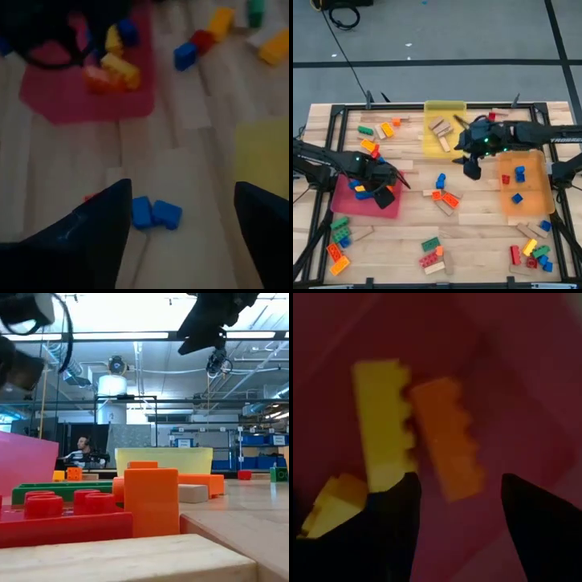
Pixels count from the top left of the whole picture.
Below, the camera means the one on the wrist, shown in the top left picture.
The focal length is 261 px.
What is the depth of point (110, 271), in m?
0.08
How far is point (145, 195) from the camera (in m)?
0.34
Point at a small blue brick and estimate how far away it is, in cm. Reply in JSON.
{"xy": [155, 213], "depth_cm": 29.7}
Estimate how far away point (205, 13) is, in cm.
49.3
